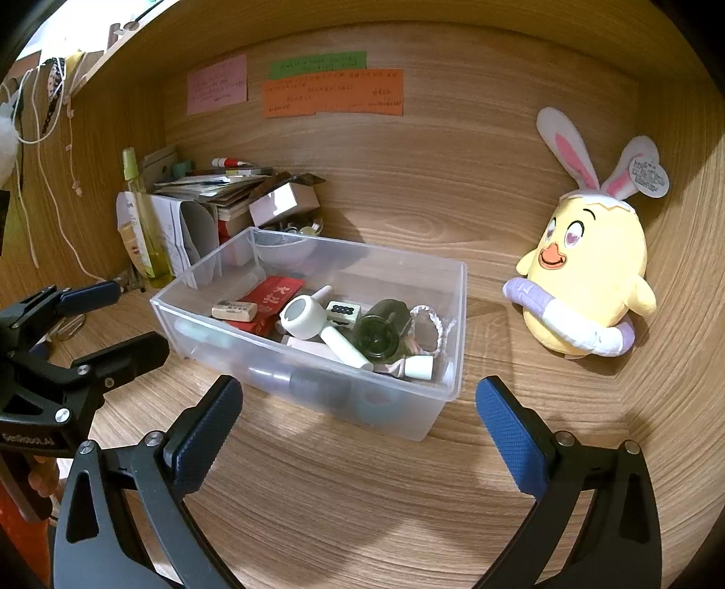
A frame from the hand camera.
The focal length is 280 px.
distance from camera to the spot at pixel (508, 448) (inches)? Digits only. 3.0
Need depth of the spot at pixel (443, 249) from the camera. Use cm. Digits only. 37.3
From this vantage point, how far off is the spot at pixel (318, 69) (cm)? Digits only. 27.4
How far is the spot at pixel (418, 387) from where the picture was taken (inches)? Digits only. 5.8
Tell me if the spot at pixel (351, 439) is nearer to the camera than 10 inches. yes
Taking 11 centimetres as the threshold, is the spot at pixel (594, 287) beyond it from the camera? yes
